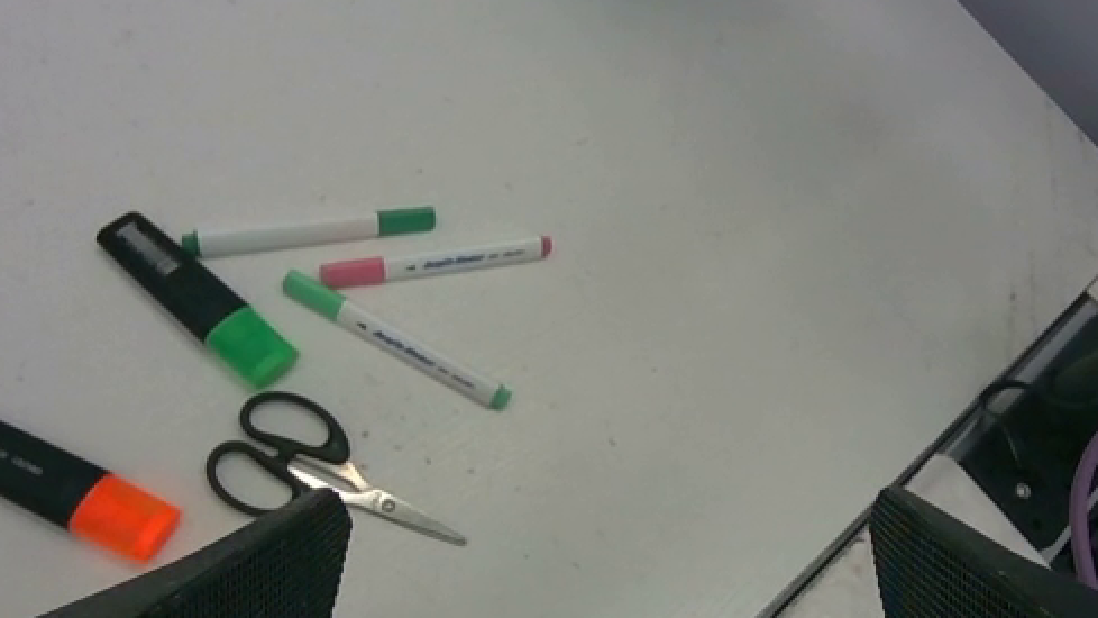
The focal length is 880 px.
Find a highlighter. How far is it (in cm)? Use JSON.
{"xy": [57, 484], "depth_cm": 34.4}
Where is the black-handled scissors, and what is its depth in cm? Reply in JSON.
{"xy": [302, 466], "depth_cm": 39.2}
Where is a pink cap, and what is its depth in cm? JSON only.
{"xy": [360, 270], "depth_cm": 43.4}
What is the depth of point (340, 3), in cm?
50.7
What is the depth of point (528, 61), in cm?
53.8
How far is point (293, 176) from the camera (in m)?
0.451
